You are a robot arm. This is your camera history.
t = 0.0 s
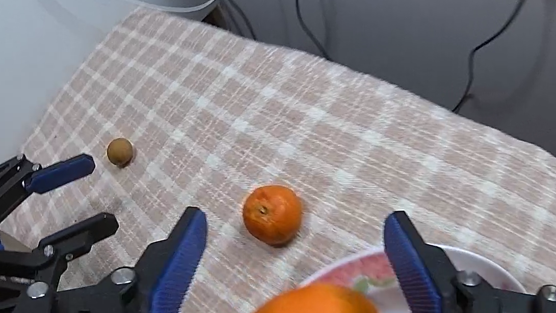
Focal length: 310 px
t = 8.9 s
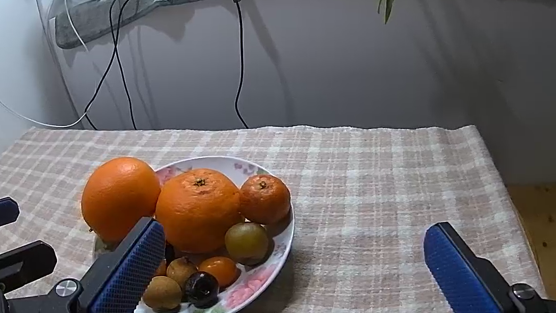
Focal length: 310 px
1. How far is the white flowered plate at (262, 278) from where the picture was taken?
Roughly 0.194 metres
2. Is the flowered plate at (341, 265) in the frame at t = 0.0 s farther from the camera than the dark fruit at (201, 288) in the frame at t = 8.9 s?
Nope
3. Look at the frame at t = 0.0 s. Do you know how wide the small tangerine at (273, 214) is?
Roughly 0.039 metres
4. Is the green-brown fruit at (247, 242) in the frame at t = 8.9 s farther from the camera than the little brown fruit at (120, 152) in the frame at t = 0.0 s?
Nope
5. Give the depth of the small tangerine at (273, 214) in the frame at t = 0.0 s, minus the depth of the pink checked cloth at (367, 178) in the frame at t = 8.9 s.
-0.122 metres
